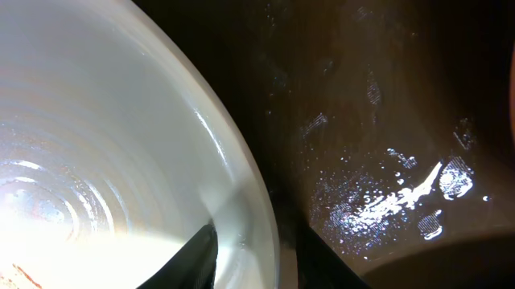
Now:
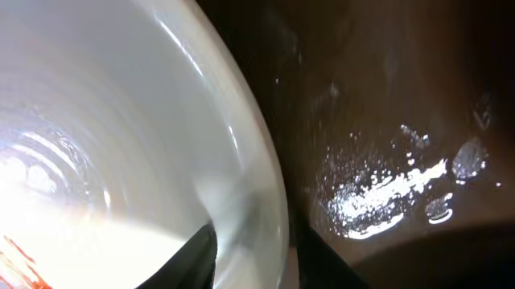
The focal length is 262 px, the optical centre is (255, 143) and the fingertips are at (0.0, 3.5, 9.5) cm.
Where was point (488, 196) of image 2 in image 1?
[475, 210]
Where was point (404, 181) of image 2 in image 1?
[395, 199]
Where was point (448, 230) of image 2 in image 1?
[442, 245]
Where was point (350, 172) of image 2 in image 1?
[343, 193]
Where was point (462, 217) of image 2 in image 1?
[453, 232]
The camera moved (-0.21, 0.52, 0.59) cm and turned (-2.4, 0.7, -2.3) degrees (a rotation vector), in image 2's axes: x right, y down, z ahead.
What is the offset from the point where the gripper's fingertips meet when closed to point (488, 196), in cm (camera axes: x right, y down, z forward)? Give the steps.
Match in image 1: (475, 210)
Lens distortion: small
With the camera's turn undone = (475, 210) rotated by (2.4, -0.7, 2.3) degrees = (465, 206)
Shift in x = 465 - 488 = -23 px
Pixels from centre = 465 - 255 = 210 px
Depth = (focal length * move right - pixels from centre * move ahead) / shift = (262 * (-0.21) - 210 * 0.59) / (-23) = (-55.02 - 123.9) / (-23) = -178.92 / (-23) = 7.8 cm
Right of the camera = (x - centre x) * depth / focal length = (488 - 255) * 7.8 / 262 = 6.9 cm
Down from the camera = (y - centre y) * depth / focal length = (196 - 143) * 7.8 / 262 = 1.6 cm
Offset = (right, down, depth) - fingertips = (6.9, 1.6, 7.8) - (0.0, 3.5, 9.5) = (6.9, -1.9, -1.7) cm
Would the fingertips close on that exact spot? no
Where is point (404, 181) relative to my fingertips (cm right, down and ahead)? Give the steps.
Match in image 1: (395, 199)
Lens distortion: small
With the camera's turn undone = (395, 199) rotated by (2.4, -0.7, 2.3) degrees = (388, 193)
Shift in x = 388 - 404 = -16 px
Pixels from centre = 388 - 255 = 133 px
Depth = (focal length * move right - pixels from centre * move ahead) / shift = (262 * (-0.21) - 133 * 0.59) / (-16) = (-55.02 - 78.47) / (-16) = -133.49 / (-16) = 8.3 cm
Right of the camera = (x - centre x) * depth / focal length = (404 - 255) * 8.3 / 262 = 4.7 cm
Down from the camera = (y - centre y) * depth / focal length = (181 - 143) * 8.3 / 262 = 1.2 cm
Offset = (right, down, depth) - fingertips = (4.7, 1.2, 8.3) - (0.0, 3.5, 9.5) = (4.7, -2.3, -1.2) cm
Would the fingertips close on that exact spot? no
